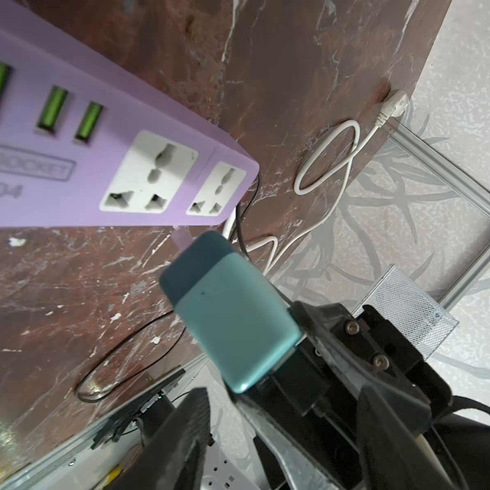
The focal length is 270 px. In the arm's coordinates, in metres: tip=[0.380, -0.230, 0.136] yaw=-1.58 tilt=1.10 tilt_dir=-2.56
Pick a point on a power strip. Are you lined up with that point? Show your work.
Power strip: pixel (33, 136)
Going straight down, the gripper lands at: (281, 398)
Error right in the image: about 0.007 m, after correcting for the viewing angle (in raw pixels, the point is left of the landing spot)
Error up in the image: about 0.045 m
Image right, in the arm's axes = (cos(yaw), sin(yaw)) = (cos(-1.58), sin(-1.58)) = (-0.009, -1.000)
Image up, in the arm's axes = (-sin(yaw), cos(yaw)) = (1.000, -0.009)
Move = error right * image right + error up * image up = 0.007 * (-0.009, -1.000) + 0.045 * (1.000, -0.009) = (0.045, -0.007) m
Target = tip + move = (0.380, -0.230) + (0.045, -0.007) = (0.425, -0.237) m
Length of the move = sqrt(0.045^2 + (-0.007)^2) = 0.046 m
Lined up (within 0.02 m)? 0.046 >= 0.02, so no
